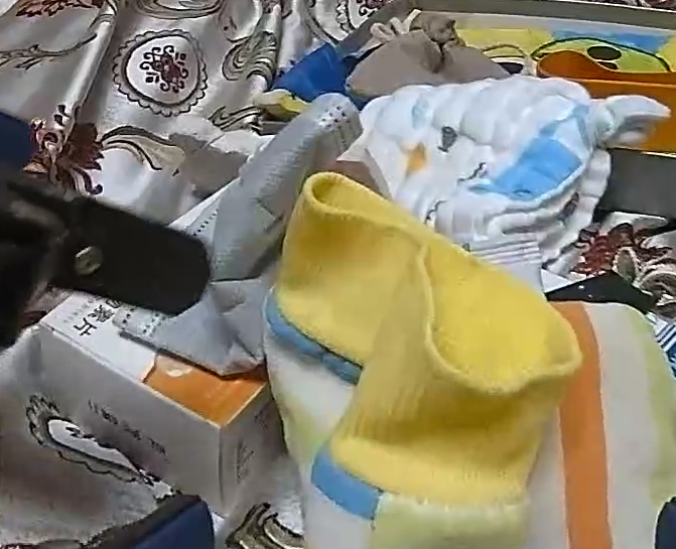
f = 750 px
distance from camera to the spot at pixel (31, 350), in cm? 22.4 centimetres
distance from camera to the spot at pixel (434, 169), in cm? 31.2 centimetres
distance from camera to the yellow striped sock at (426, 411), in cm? 14.1 centimetres
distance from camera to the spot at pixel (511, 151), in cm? 29.5 centimetres
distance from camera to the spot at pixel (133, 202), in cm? 36.0 centimetres
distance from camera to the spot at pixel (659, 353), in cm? 18.3 centimetres
